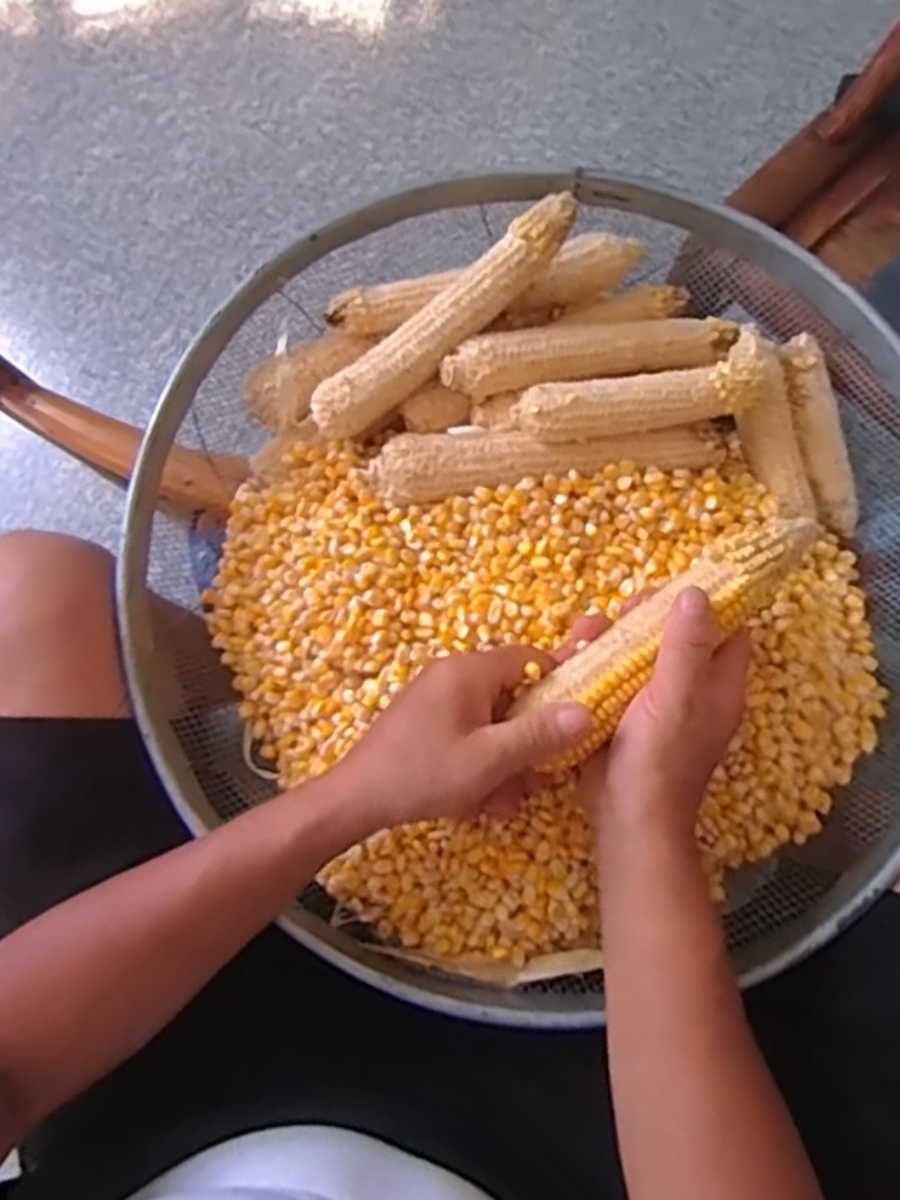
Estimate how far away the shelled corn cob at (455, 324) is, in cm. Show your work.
Endpoints: (316, 431), (577, 211)
Real size ≈ 21.7 cm
Size in pixels = √((577 − 316)² + (431 − 211)²) = 341 px
Focal length ≈ 820 px
Depth = focal length × real size ÷ size in pixels = 820 × 21.7 ÷ 341 = 52.2 cm
